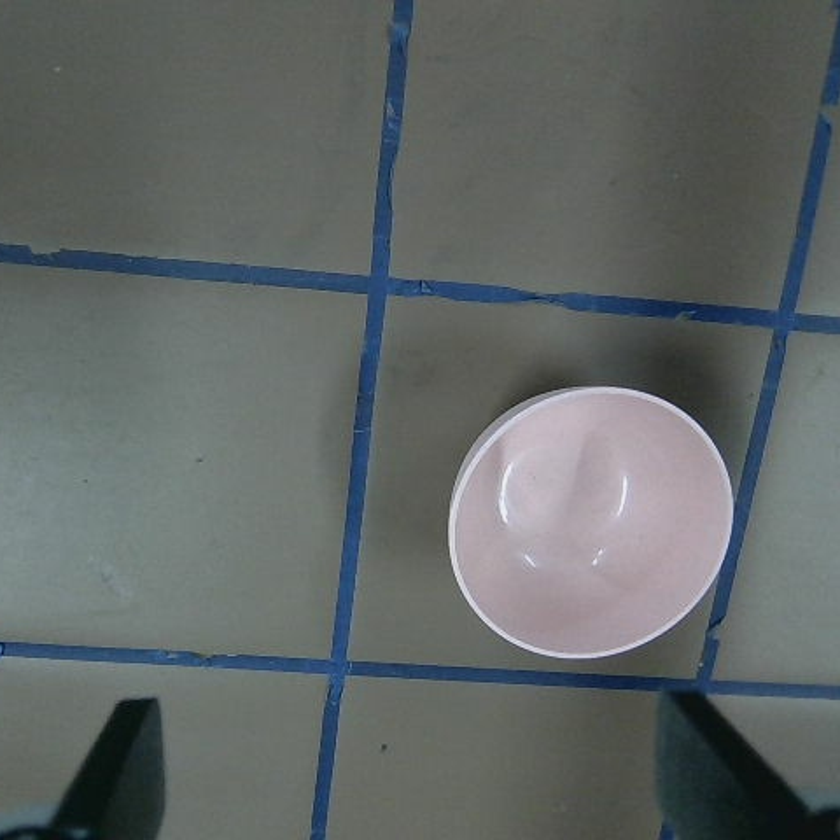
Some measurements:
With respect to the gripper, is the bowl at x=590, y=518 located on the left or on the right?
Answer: right
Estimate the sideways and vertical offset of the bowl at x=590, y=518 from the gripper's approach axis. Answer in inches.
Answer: right 5.3 inches; down 1.2 inches
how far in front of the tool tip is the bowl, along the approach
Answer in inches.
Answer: 12.7 inches
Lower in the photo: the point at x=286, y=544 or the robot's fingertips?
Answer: the robot's fingertips
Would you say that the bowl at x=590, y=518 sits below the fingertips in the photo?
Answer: no
